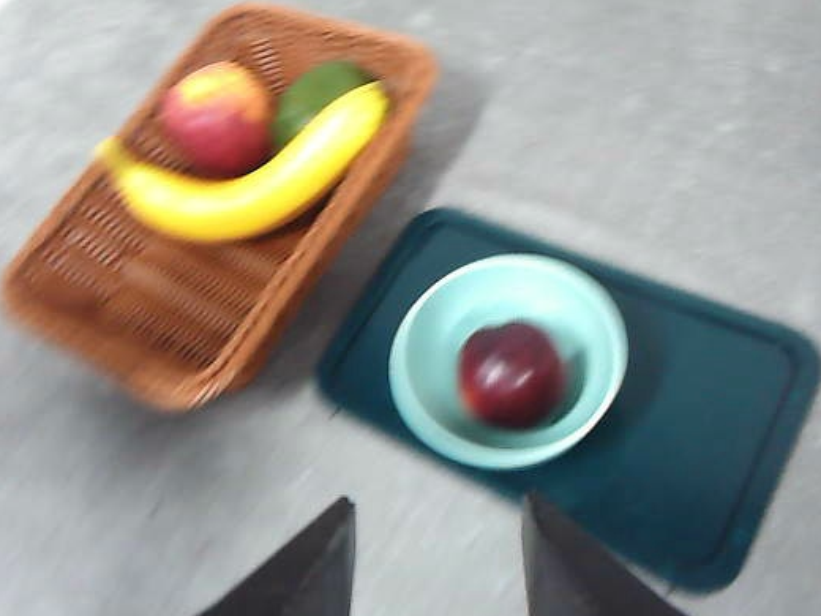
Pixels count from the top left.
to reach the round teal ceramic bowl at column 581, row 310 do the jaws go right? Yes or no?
yes
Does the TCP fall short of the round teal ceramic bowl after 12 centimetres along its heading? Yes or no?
yes
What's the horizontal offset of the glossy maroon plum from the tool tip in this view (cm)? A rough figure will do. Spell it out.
four centimetres to the right
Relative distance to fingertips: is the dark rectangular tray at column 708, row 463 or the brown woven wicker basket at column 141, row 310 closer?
the dark rectangular tray
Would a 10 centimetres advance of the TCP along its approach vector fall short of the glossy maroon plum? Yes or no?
yes
